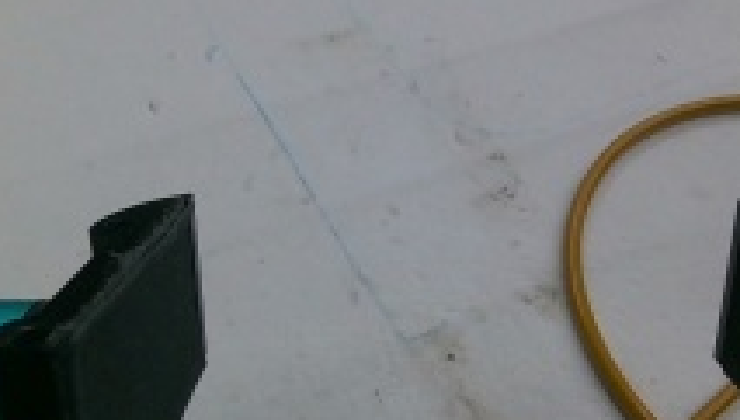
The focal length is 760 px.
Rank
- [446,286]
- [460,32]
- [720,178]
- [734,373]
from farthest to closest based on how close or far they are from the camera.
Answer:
1. [460,32]
2. [720,178]
3. [446,286]
4. [734,373]

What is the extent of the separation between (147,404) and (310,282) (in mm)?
134

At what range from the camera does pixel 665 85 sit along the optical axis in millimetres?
271

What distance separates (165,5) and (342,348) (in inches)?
7.01

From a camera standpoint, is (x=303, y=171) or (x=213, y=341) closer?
(x=213, y=341)

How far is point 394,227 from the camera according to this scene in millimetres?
231

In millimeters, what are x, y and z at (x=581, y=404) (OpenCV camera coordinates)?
(54, 50, 191)

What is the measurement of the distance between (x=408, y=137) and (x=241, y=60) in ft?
0.245

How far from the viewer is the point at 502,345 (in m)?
0.203

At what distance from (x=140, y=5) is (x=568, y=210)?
0.192 m

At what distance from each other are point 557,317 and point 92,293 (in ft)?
0.510

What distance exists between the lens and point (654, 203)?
234 mm

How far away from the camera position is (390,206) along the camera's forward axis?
23.6cm

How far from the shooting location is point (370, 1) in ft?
1.011

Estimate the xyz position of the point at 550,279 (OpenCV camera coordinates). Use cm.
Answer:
(5.2, 2.0, 21.7)

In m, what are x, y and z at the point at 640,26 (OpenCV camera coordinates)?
(0.107, -0.073, 0.294)

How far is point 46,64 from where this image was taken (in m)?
0.287

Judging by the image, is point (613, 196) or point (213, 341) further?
point (613, 196)

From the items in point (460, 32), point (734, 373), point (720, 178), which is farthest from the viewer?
point (460, 32)

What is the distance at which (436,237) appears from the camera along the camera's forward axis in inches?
8.97

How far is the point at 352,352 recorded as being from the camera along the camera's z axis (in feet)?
0.666

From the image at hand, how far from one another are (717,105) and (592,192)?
0.065 m

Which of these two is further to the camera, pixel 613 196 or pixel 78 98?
pixel 78 98
